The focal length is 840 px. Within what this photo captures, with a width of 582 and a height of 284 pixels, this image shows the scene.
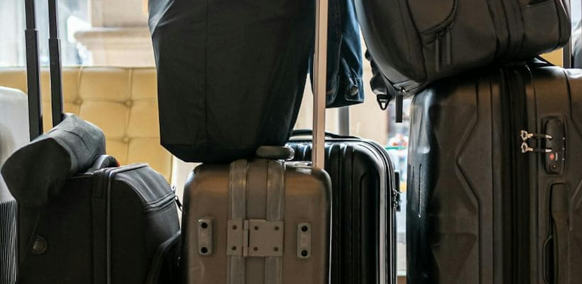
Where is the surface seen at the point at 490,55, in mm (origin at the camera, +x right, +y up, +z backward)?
(358, 155, -1485)

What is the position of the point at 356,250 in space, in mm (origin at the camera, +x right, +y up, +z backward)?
(147, -243, -1859)

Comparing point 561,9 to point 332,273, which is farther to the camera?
point 332,273

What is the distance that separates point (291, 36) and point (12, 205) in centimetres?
70

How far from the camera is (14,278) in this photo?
1755 mm

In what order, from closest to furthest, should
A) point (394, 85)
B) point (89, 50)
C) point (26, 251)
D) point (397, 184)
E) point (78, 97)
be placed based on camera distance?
point (26, 251) < point (394, 85) < point (397, 184) < point (78, 97) < point (89, 50)

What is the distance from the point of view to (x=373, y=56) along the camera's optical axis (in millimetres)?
1651

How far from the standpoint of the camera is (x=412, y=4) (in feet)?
4.89

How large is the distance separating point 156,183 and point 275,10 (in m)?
0.42

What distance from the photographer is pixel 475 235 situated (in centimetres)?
149

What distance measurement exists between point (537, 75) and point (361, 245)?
57cm

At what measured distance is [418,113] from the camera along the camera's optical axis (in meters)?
1.65

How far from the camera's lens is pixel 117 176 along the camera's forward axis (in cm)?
147

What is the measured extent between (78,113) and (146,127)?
10.1 inches

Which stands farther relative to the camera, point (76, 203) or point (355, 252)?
point (355, 252)

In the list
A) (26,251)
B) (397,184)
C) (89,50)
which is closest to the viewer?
(26,251)

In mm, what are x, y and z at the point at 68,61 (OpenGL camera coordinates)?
(-934, 336, -3578)

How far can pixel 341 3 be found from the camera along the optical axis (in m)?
1.94

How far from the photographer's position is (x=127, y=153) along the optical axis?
9.55ft

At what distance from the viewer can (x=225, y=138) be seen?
1.52 metres

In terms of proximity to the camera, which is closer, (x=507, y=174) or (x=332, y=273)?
(x=507, y=174)

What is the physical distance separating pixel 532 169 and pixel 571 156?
0.08 metres

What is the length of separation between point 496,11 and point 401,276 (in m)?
2.06
